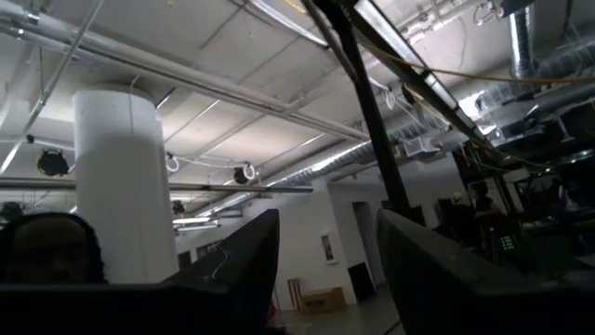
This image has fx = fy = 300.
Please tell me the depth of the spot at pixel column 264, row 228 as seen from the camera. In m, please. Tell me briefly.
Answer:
Somewhere near 0.09 m.
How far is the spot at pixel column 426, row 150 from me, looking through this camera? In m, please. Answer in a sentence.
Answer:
I'd say 5.19 m.
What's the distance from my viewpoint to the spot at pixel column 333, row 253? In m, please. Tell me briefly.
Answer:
5.78 m, roughly.
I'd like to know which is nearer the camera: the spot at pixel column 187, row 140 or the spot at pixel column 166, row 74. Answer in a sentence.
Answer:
The closer one is the spot at pixel column 166, row 74.
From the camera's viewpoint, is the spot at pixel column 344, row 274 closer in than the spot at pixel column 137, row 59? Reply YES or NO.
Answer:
NO
